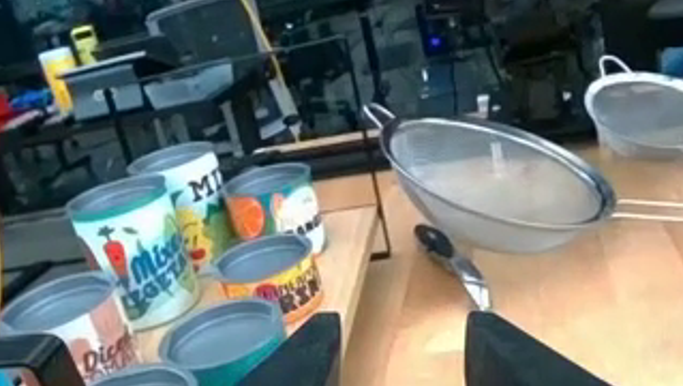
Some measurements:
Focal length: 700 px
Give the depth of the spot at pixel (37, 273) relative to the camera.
119 inches
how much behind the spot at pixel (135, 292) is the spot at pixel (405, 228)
7 inches
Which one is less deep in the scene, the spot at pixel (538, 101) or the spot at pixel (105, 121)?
the spot at pixel (538, 101)
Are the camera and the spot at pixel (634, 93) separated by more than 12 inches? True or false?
true
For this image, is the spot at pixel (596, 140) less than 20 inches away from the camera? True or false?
false
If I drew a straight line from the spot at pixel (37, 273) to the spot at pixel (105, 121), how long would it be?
50 inches
